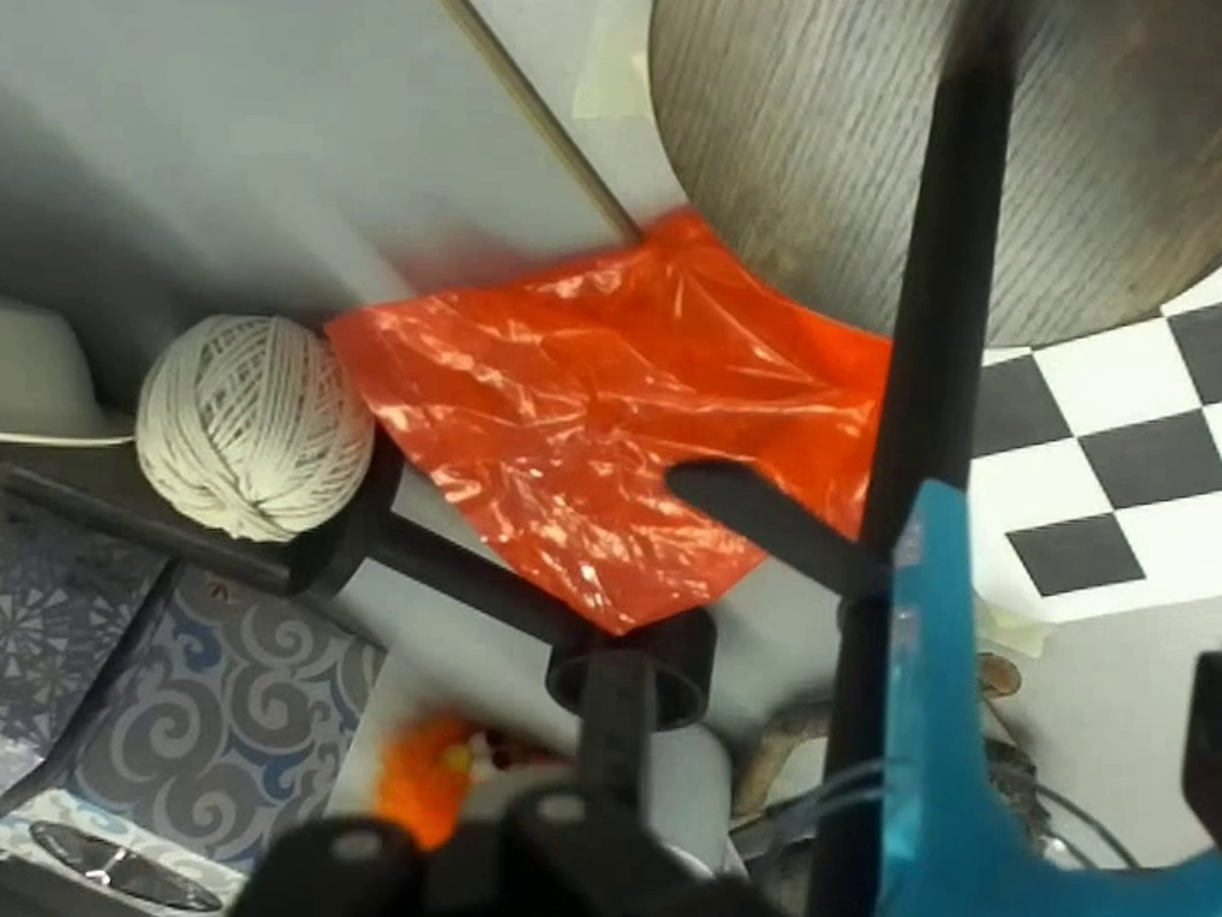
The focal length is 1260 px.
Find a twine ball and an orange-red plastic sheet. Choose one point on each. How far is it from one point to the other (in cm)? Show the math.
Twine ball: at (254, 423), depth ≈ 41.6 cm
Orange-red plastic sheet: at (622, 366), depth ≈ 39.8 cm
Offset in the image plane ≈ 12.3 cm
Depth offset = 41.6 − 39.8 = 1.8 cm
Distance = √(offset in the image plane² + depth offset²) = √(12.3² + 1.8²) = 12.4 cm
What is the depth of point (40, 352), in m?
0.437
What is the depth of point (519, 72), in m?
0.357
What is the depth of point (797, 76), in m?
0.318
